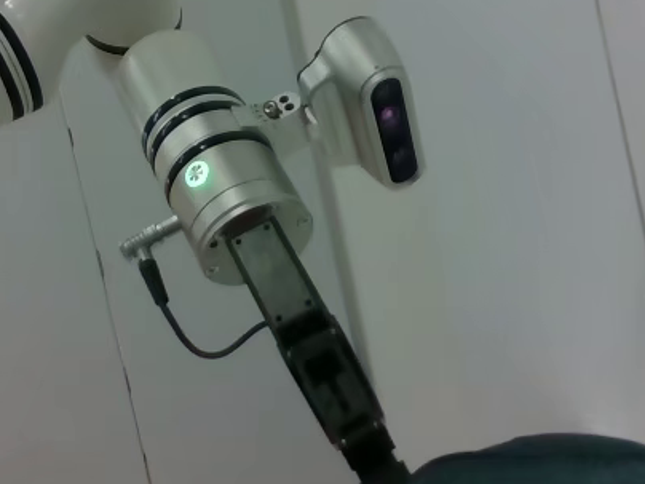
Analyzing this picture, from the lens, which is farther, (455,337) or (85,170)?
(85,170)

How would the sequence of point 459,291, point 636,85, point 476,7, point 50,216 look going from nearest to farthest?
point 636,85 → point 476,7 → point 459,291 → point 50,216

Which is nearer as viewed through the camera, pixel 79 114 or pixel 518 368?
pixel 518 368

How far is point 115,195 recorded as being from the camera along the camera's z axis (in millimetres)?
1431

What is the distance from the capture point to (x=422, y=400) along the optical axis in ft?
4.122

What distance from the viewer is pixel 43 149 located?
141.5cm

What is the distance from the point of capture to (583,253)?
0.804 metres

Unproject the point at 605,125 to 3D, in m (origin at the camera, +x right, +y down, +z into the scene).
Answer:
(0.210, -0.087, 0.731)

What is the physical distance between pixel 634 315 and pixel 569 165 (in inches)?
5.00

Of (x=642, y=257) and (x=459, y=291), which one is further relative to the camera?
(x=459, y=291)

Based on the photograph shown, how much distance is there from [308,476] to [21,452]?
0.432 meters

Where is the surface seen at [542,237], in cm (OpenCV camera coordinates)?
(19.1, -0.4, 85.6)

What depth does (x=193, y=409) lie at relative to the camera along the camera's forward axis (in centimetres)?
146.2

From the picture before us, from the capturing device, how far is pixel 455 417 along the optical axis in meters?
1.163

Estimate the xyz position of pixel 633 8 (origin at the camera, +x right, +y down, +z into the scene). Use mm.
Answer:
(210, -159, 669)

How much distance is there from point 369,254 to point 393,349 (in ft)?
0.427

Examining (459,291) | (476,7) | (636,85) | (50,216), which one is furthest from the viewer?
(50,216)

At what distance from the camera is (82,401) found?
143.9 cm

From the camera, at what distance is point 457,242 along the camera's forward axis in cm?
101.7

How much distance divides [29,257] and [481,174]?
76.6cm

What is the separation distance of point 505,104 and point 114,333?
2.602ft

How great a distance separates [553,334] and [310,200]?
2.060 ft

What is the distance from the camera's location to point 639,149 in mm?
704
